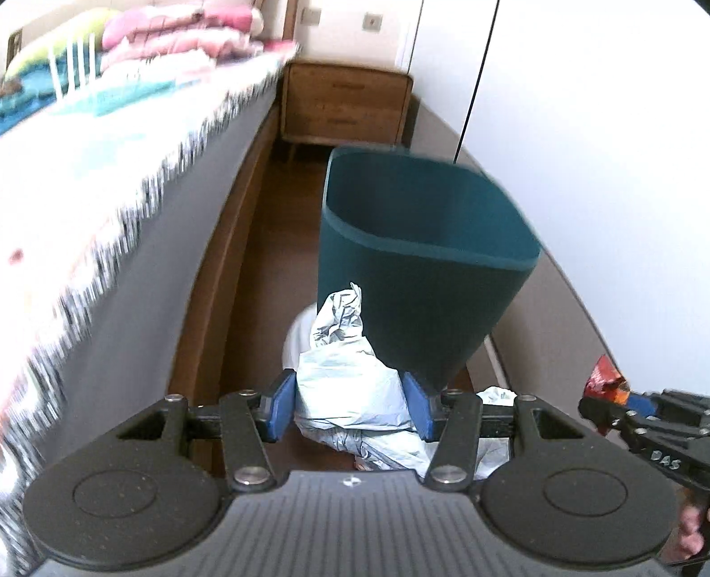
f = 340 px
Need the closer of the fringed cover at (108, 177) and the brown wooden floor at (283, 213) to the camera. It's the fringed cover.
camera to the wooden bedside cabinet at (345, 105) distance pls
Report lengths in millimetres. Depth: 1161 mm.
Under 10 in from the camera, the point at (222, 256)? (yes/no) No.
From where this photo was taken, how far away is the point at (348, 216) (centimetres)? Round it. 45 cm, roughly.
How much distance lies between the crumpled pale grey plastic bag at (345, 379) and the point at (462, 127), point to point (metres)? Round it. Just about 0.88 m.
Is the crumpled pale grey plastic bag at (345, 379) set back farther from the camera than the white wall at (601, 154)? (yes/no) No.
